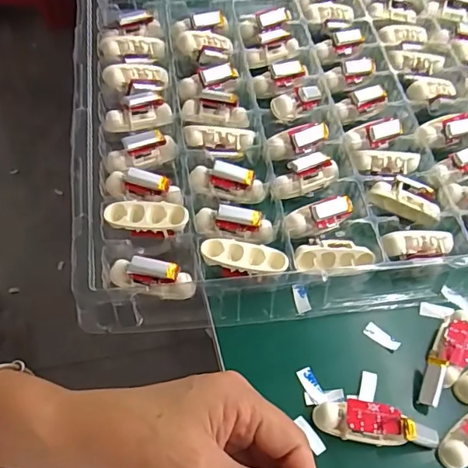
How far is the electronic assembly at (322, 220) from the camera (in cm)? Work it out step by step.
Endpoints: (286, 230), (353, 205)
Physical size ≈ 5.8 cm
Size in pixels = √((353 - 286)² + (230 - 205)²) = 72 px
Focal length ≈ 490 px
Distance = focal length · physical size / size in pixels = 490 · 5.8 / 72 = 39.5 cm
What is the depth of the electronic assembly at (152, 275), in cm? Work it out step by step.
Endpoints: (110, 267), (196, 288)
Physical size ≈ 6.6 cm
Size in pixels = √((196 - 110)² + (288 - 267)²) = 89 px
Distance = focal length · physical size / size in pixels = 490 · 6.6 / 89 = 36.3 cm
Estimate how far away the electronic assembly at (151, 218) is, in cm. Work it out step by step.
Endpoints: (102, 218), (188, 219)
Physical size ≈ 6.8 cm
Size in pixels = √((188 - 102)² + (219 - 218)²) = 86 px
Distance = focal length · physical size / size in pixels = 490 · 6.8 / 86 = 38.7 cm
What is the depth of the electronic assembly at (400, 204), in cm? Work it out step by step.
Endpoints: (369, 188), (440, 217)
Physical size ≈ 6.4 cm
Size in pixels = √((440 - 369)² + (217 - 188)²) = 77 px
Distance = focal length · physical size / size in pixels = 490 · 6.4 / 77 = 40.7 cm
